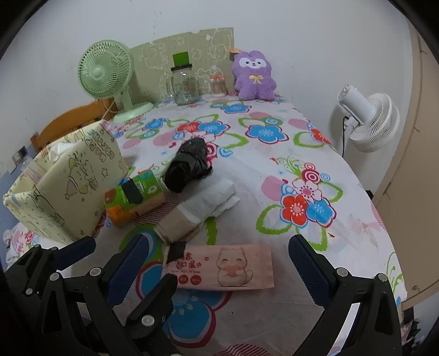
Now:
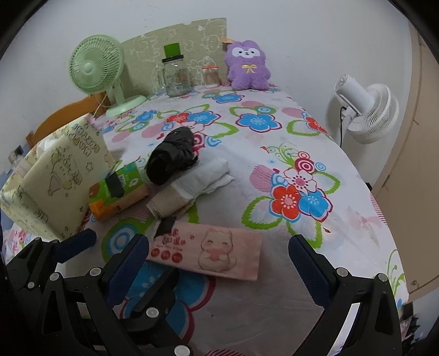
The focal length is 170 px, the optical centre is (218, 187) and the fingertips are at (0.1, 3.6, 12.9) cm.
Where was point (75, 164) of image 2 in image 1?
[91, 169]
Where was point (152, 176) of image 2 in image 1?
[170, 184]
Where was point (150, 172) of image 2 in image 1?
[168, 180]
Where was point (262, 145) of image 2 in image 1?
[271, 156]
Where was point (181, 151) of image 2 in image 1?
[197, 161]
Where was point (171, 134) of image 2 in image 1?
[186, 144]
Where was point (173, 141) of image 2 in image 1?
[189, 151]
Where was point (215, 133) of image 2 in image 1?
[226, 144]
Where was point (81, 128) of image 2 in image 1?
[97, 134]
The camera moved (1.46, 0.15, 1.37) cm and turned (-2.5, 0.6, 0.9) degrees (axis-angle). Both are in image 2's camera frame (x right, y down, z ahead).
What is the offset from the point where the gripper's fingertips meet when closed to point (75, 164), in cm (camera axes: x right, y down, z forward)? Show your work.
In image 1: (91, 169)
Lens distortion: too large to triangulate
Estimated depth ≈ 14.9 cm
Right of the camera ≈ -17.2 cm
Down from the camera ≈ -2.8 cm
Offset = (right, down, depth) - fingertips = (-17.2, -2.8, 14.9) - (0.1, 3.6, 12.9) = (-17.3, -6.4, 2.0) cm
Between the fingers? no
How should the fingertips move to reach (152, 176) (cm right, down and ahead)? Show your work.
In image 1: (170, 184)
Lens distortion: too large to triangulate
Estimated depth ≈ 16.7 cm
Right of the camera ≈ -6.8 cm
Down from the camera ≈ -1.2 cm
Offset = (right, down, depth) - fingertips = (-6.8, -1.2, 16.7) - (0.1, 3.6, 12.9) = (-6.9, -4.8, 3.8) cm
Between the fingers? no
